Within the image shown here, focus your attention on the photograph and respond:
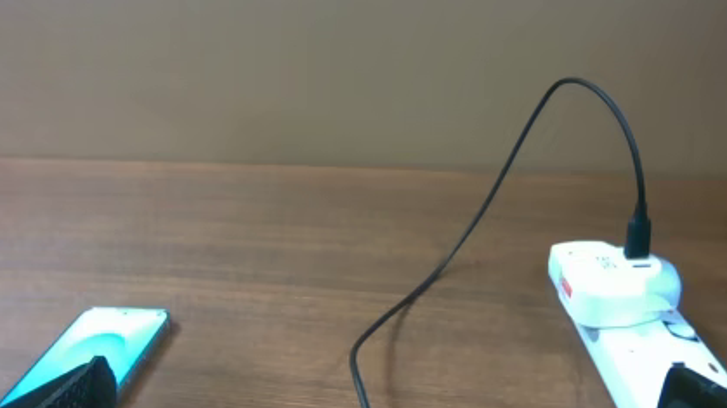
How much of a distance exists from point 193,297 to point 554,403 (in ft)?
0.90

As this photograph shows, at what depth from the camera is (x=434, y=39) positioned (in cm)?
58.2

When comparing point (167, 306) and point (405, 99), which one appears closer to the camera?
point (167, 306)

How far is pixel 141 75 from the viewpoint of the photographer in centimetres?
65.6

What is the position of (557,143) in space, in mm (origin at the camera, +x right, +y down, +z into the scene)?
(216, -67, 614)

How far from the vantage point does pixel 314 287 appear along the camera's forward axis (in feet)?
1.47

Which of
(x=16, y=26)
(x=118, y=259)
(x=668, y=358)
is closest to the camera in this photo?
(x=668, y=358)

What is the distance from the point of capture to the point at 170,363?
380 millimetres

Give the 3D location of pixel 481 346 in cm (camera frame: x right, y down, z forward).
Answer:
(8.0, 9.6, 38.0)

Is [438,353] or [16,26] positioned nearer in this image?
[438,353]

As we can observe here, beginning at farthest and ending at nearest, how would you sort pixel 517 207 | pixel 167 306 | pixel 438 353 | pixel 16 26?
pixel 16 26
pixel 517 207
pixel 167 306
pixel 438 353

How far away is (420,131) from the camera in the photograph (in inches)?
24.93

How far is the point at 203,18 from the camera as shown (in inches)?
24.09

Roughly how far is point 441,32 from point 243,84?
0.23 metres

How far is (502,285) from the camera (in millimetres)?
439

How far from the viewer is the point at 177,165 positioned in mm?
680

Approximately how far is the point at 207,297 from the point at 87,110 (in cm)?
37.3

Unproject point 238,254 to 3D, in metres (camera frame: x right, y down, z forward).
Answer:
(-0.108, 0.043, 0.497)

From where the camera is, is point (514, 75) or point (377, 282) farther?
point (514, 75)

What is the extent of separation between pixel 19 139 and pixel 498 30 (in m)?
0.60

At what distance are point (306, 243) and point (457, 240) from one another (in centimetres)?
13.5

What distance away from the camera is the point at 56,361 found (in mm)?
373

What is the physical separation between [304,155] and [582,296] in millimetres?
402
